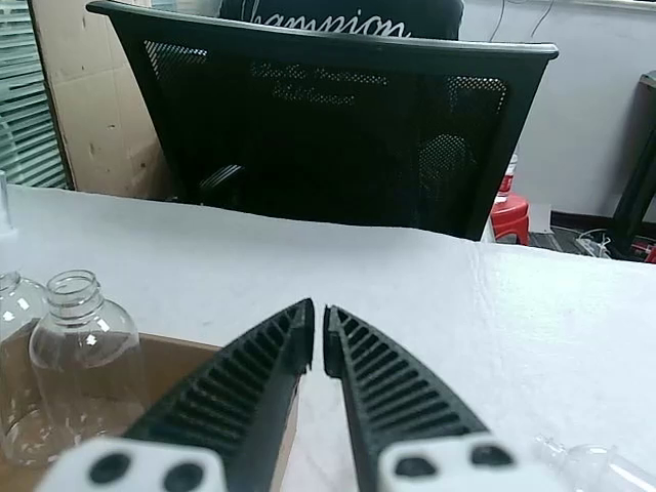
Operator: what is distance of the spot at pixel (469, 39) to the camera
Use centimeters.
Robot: 180.2
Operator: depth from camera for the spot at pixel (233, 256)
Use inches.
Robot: 16.2
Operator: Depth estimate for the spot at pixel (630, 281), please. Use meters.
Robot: 0.424
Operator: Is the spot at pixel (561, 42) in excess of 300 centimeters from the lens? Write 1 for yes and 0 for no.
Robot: 0
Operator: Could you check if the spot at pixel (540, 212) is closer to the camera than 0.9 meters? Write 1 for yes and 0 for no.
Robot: 0
